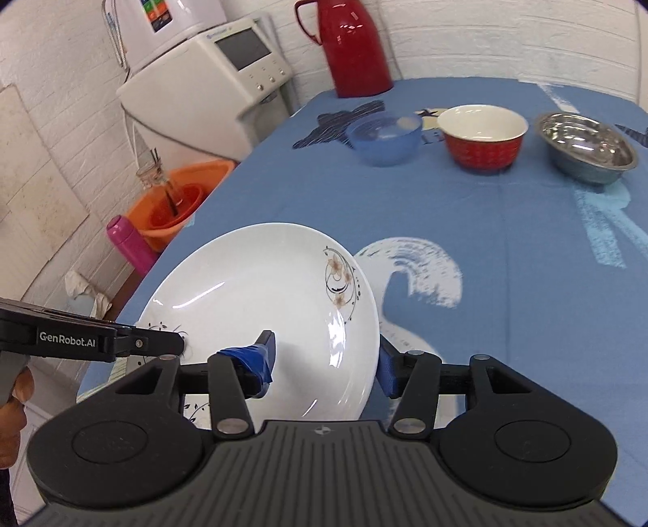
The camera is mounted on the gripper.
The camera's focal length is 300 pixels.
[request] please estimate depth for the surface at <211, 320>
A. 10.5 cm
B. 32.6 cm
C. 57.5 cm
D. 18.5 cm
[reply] D. 18.5 cm
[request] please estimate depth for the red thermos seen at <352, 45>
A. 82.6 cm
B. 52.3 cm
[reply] B. 52.3 cm
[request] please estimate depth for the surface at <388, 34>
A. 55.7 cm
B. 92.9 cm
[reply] A. 55.7 cm
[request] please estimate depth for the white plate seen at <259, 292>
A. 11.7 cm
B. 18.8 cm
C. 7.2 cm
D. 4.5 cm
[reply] B. 18.8 cm
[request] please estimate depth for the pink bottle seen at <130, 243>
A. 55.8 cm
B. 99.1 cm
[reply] A. 55.8 cm
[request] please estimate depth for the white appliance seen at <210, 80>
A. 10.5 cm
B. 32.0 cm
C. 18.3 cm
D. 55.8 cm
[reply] D. 55.8 cm
